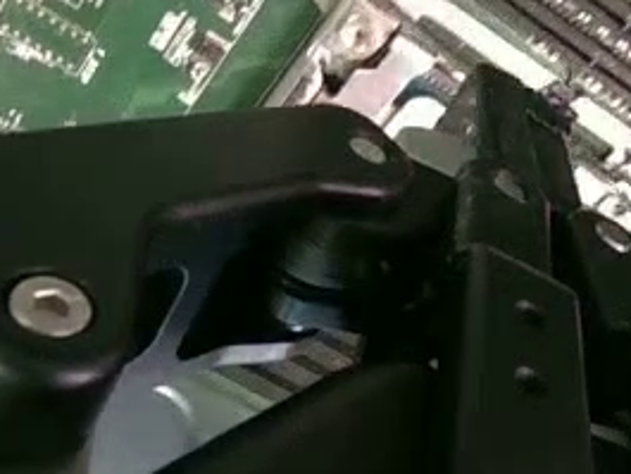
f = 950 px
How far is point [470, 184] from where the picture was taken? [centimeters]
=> Point [470, 184] sits about 11.8 cm away.
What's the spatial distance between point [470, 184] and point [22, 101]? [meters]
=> ~0.133 m
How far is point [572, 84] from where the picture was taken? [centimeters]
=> About 19.2 cm from the camera.
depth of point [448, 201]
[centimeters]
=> Roughly 11.9 cm from the viewpoint.
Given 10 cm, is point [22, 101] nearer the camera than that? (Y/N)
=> N
